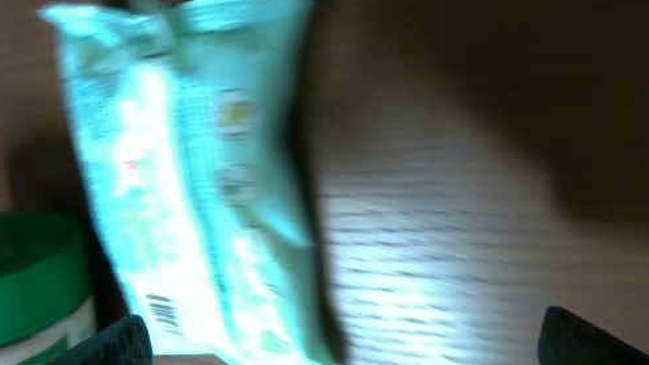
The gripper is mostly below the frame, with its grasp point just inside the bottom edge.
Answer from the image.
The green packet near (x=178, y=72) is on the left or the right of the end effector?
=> Left
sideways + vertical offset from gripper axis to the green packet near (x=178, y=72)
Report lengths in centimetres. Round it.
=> 4 centimetres left, 5 centimetres up
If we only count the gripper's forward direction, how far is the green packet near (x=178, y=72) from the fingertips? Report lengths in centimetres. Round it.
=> 4 centimetres
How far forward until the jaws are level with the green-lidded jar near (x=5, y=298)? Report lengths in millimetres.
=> 33 millimetres
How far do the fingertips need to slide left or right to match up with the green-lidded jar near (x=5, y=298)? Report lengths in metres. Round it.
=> 0.10 metres left
